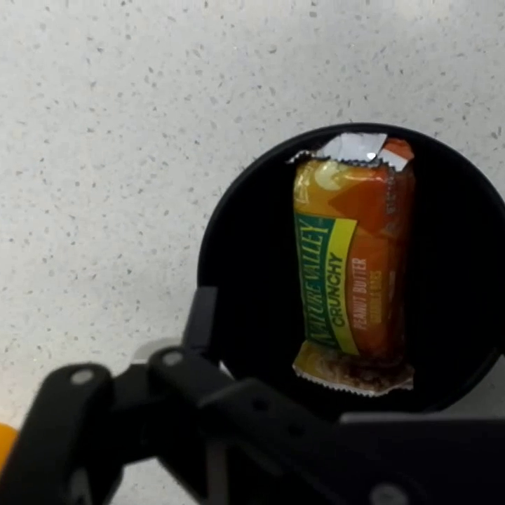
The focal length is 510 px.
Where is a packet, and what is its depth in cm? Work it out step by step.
Location: (355, 181)
Edge pixels: (299, 264), (404, 264)
Apparent size = 404 - 299 = 105 px
Actual size ≈ 3.9 cm
Distance = focal length · actual size / apparent size = 510 · 3.9 / 105 = 18.9 cm
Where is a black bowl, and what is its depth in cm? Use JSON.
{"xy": [464, 254], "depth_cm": 20.6}
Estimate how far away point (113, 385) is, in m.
0.112
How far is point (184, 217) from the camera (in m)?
0.257
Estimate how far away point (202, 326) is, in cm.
13.1
